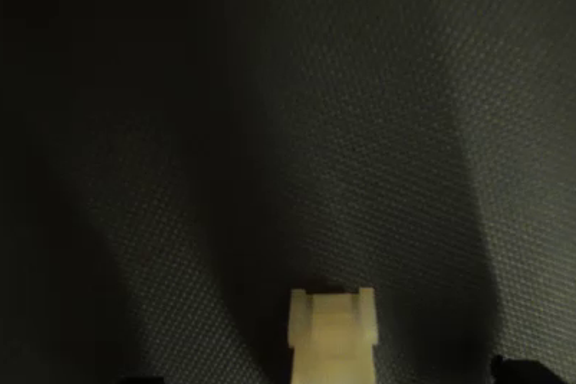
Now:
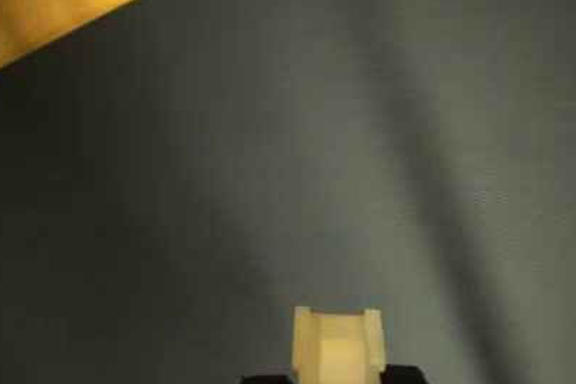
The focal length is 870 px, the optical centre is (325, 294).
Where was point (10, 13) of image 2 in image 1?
out of view
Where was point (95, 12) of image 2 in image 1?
out of view
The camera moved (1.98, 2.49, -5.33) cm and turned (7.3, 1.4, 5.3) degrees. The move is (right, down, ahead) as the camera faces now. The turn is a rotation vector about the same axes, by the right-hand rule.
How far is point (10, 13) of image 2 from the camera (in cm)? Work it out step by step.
Match in image 1: out of view, so can't triangulate
Depth by eye ≈ 19.7 cm
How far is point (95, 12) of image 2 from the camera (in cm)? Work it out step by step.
Match in image 1: out of view, so can't triangulate
Depth by eye ≈ 20.2 cm
